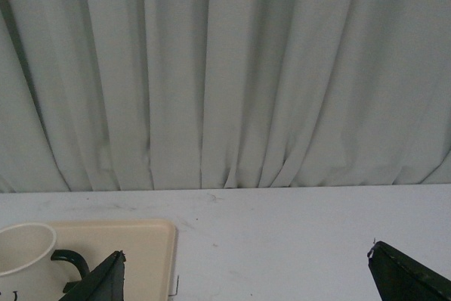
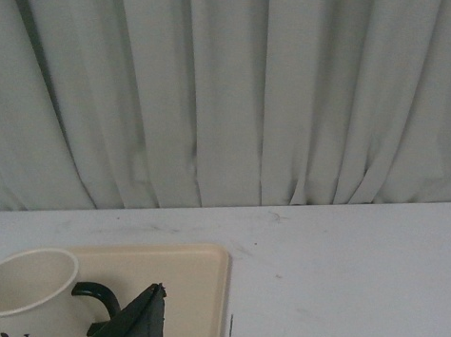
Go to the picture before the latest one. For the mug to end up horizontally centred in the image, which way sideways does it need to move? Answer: right
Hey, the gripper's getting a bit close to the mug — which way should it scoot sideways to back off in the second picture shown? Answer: right
